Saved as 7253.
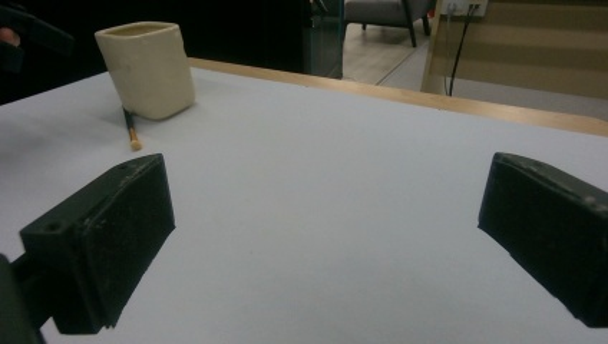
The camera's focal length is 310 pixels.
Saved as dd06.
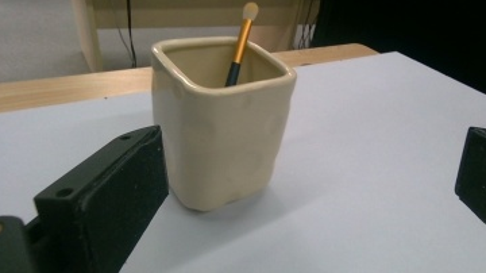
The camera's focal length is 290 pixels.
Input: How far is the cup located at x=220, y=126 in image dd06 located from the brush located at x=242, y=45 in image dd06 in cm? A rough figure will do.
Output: 9
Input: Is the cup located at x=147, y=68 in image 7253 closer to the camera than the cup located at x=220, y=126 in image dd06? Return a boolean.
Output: false
